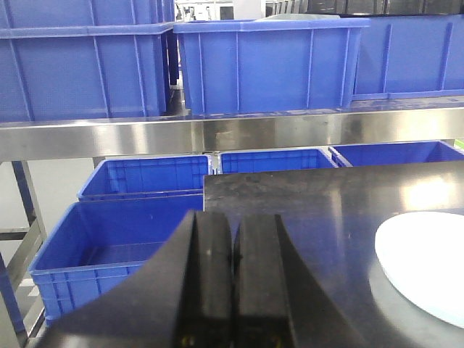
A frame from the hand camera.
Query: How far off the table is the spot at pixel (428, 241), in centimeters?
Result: 0.0
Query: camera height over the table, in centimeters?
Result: 26.8
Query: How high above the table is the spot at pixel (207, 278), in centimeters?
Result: 20.9
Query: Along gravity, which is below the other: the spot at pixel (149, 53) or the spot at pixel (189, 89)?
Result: spot at pixel (189, 89)
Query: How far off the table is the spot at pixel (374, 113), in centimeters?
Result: 10.0
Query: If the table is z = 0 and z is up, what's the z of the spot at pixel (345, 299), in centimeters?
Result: 0.0
